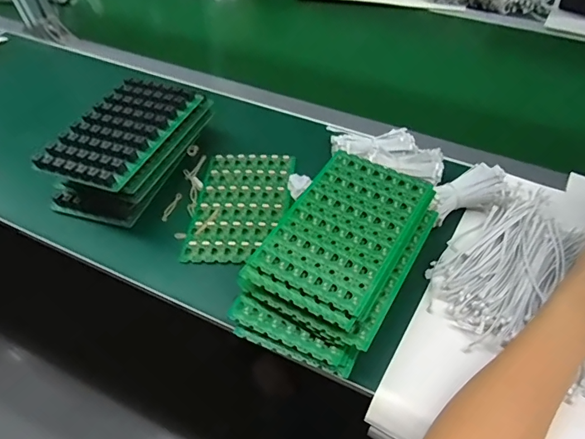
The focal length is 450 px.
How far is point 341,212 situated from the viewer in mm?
474

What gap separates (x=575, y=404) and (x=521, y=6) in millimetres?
867

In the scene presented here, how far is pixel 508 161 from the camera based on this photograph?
0.61 meters

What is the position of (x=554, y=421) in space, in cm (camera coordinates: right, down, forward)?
(24.4, 19.0, 38.6)

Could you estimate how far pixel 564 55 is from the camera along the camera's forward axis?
2.992 feet

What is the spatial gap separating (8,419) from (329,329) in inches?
45.02

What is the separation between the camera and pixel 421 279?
0.50 metres

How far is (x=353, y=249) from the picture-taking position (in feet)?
1.45

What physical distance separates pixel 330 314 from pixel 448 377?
0.14 m

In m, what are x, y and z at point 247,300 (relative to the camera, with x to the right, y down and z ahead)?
(-0.044, 0.082, 0.455)

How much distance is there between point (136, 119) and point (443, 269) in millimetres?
416

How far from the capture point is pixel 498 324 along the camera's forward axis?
1.441ft

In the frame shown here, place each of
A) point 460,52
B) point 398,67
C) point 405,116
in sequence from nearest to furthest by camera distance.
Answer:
point 460,52, point 398,67, point 405,116

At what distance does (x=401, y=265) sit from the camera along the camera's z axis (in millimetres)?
451

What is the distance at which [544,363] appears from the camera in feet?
1.32

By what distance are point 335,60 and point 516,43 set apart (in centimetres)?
45.1

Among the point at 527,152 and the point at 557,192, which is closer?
the point at 557,192

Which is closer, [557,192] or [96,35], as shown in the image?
[557,192]

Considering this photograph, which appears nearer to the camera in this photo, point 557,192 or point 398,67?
point 557,192

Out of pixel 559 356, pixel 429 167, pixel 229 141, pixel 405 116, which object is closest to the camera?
pixel 559 356

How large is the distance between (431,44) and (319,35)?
0.29 meters

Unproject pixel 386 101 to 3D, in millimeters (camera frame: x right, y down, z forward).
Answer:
(262, -326, 1220)

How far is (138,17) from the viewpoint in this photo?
1.45 meters
